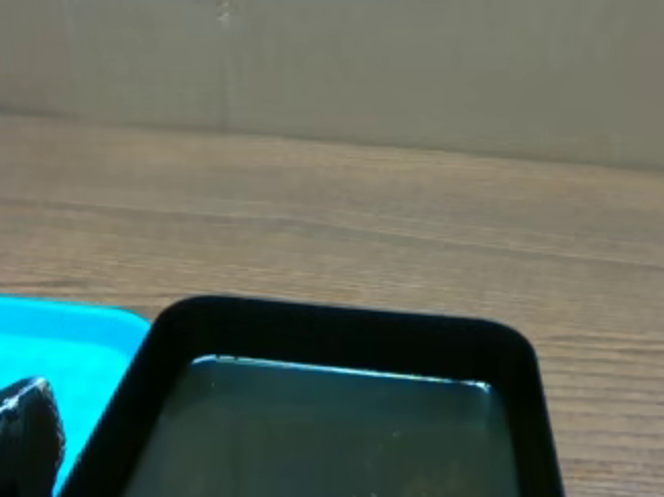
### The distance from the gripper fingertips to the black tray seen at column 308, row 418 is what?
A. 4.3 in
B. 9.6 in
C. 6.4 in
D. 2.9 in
B

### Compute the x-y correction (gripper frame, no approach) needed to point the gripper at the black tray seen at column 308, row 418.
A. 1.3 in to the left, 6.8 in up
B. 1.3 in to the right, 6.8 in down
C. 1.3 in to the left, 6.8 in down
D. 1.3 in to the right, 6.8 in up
C

